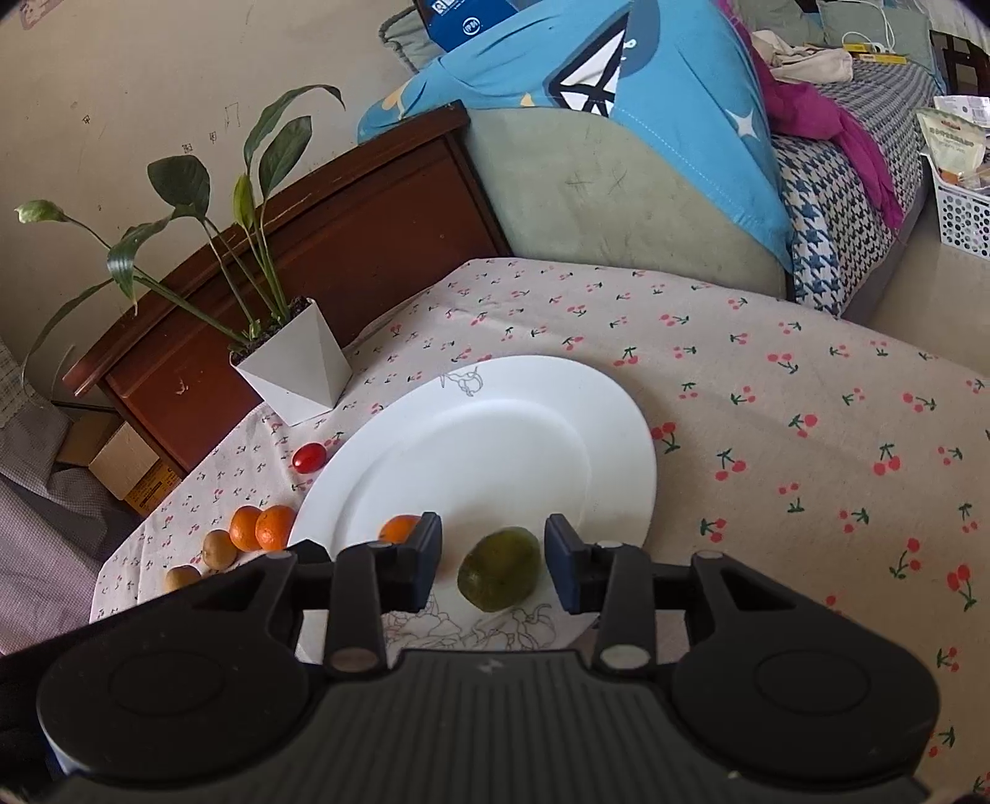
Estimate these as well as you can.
* **gripper opening for the dull green lime at (498, 568) (centimetres):** 4
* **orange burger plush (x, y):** no orange burger plush in this image
